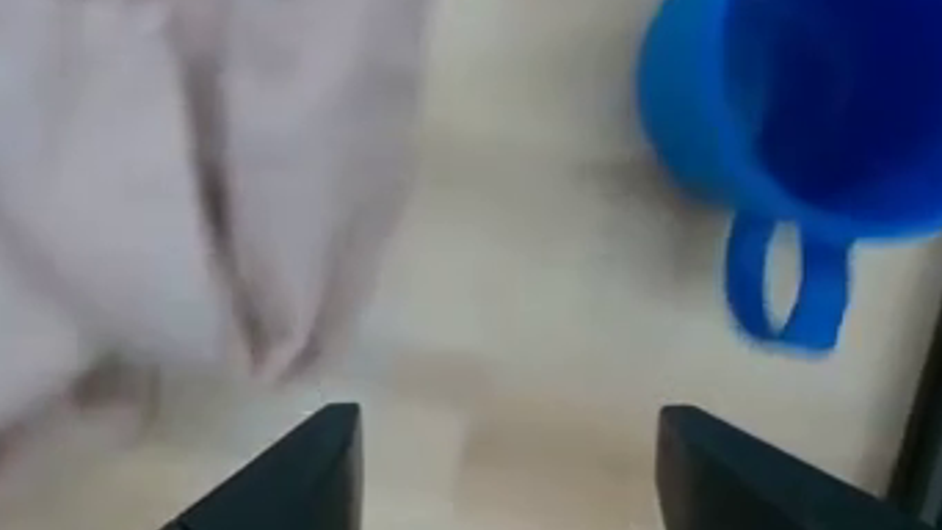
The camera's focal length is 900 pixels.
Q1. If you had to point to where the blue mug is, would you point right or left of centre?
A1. right

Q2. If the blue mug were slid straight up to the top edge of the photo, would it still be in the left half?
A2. no

